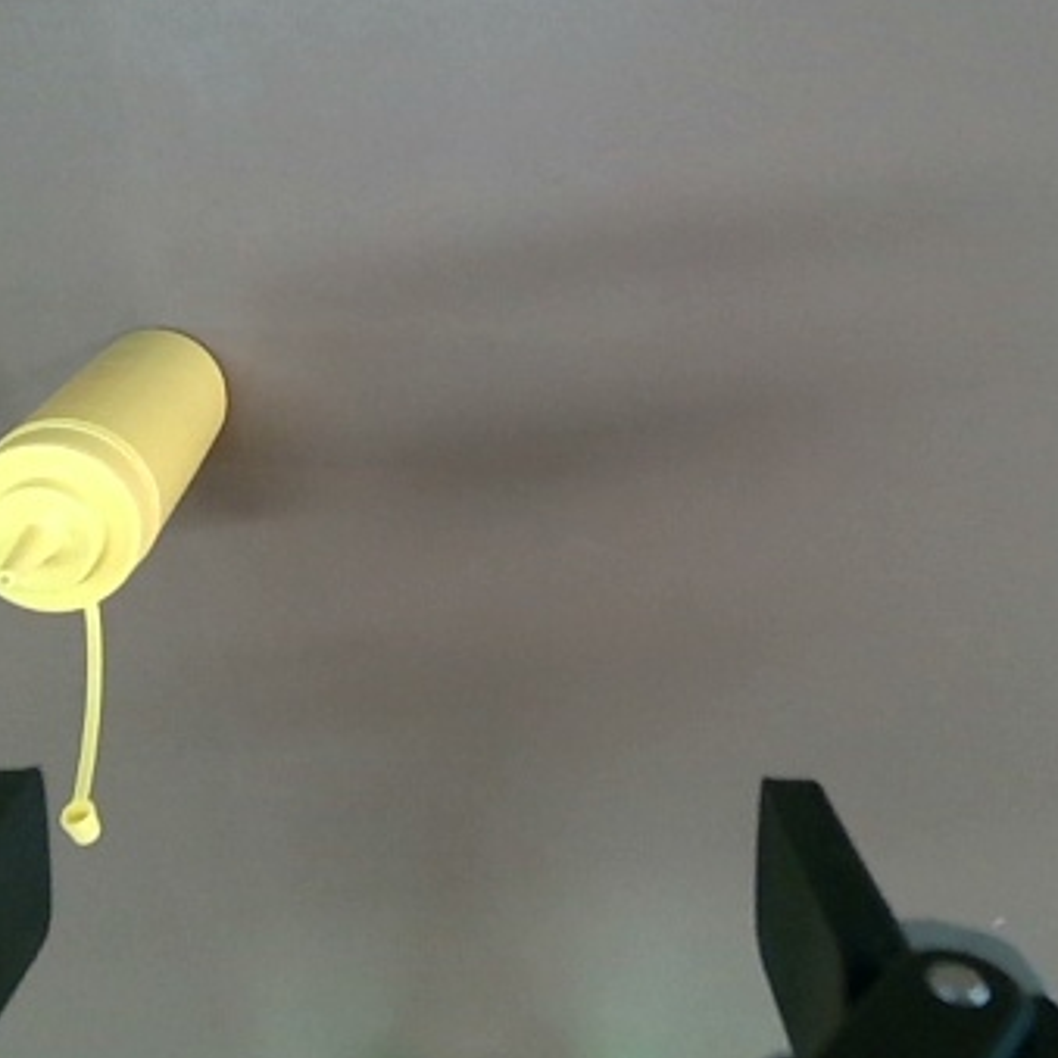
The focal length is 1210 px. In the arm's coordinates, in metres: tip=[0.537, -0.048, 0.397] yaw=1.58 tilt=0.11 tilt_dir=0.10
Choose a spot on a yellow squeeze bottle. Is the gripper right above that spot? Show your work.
Yellow squeeze bottle: pixel (67, 507)
Where the gripper would land: (452, 296)
Gap right in the picture: about -0.125 m
Gap up in the picture: about -0.039 m
Picture right, in the arm's axes = (cos(yaw), sin(yaw)) = (cos(1.58), sin(1.58)) = (-0.009, 1.000)
Picture up, in the arm's axes = (-sin(yaw), cos(yaw)) = (-1.000, -0.009)
Move = gap right * picture right + gap up * picture up = -0.125 * (-0.009, 1.000) + (-0.039) * (-1.000, -0.009) = (0.040, -0.125) m
Target = tip + move = (0.537, -0.048) + (0.040, -0.125) = (0.577, -0.173) m
Length of the move = sqrt(0.040^2 + (-0.125)^2) = 0.131 m
Lined up (within 0.02 m)? 0.131 >= 0.02, so no
